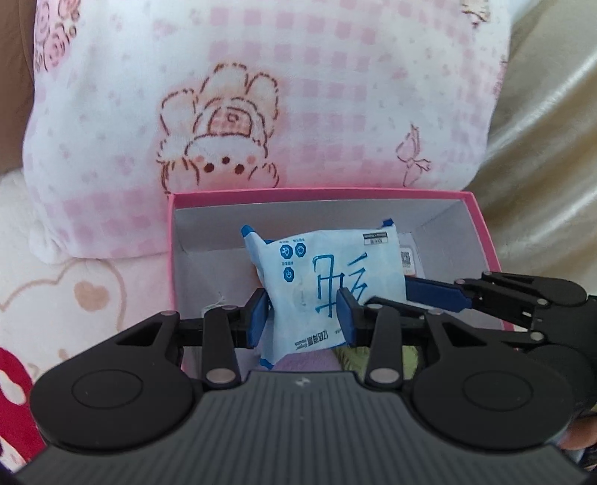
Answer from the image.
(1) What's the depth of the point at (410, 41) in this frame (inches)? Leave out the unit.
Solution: 8.3
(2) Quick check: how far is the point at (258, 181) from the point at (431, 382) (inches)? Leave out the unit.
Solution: 7.9
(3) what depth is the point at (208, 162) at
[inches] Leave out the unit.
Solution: 7.7
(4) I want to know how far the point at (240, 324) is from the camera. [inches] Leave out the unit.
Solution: 4.1
